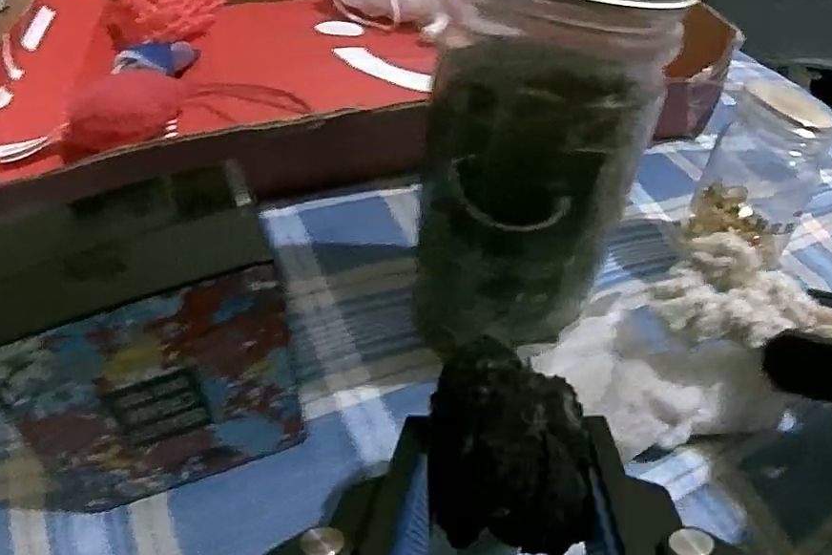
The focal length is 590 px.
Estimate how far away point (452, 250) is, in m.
0.15
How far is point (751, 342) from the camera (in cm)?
15.3
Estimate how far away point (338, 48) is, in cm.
32.3
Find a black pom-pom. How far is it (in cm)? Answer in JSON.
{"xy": [510, 452], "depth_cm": 9.8}
